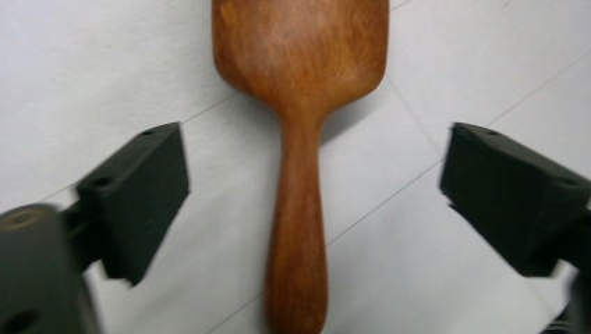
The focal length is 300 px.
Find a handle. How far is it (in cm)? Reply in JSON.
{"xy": [296, 284], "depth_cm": 13.0}
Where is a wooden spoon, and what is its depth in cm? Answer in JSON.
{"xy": [300, 49], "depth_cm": 13.1}
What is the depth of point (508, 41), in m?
0.195
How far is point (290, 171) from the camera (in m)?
0.134
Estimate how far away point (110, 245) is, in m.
0.065
